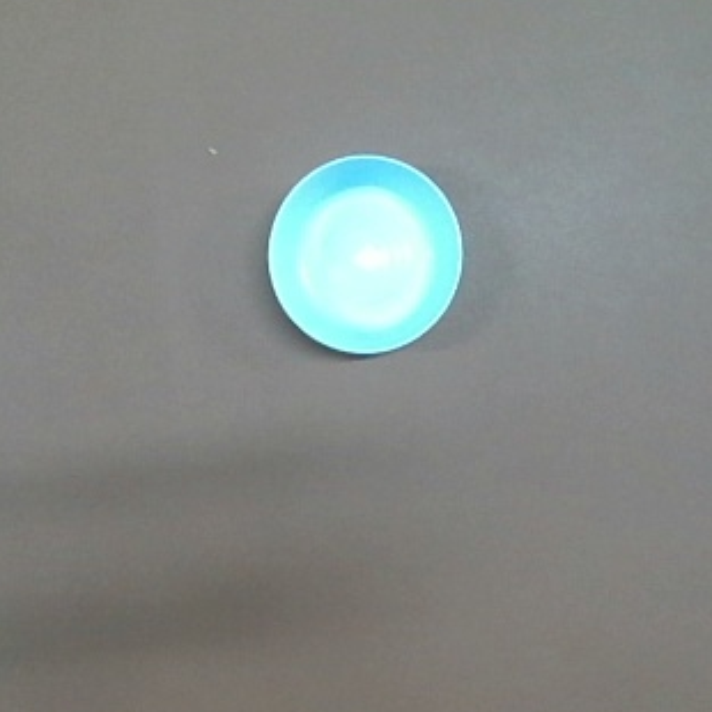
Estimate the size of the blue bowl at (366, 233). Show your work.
Actual size: about 12.3 cm
Edge pixels: (365, 157), (365, 352)
Apparent size = 352 - 157 = 195 px
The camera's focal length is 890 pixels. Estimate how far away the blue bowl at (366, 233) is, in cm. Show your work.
Distance from the camera = focal length * actual size / apparent size = 890 * 12.3 / 195 = 56.1 cm
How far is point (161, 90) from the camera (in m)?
0.575
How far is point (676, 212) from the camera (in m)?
0.575
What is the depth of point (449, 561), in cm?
62.4
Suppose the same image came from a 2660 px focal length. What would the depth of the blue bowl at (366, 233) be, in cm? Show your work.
Distance from the camera = focal length * actual size / apparent size = 2660 * 12.3 / 195 = 167.8 cm
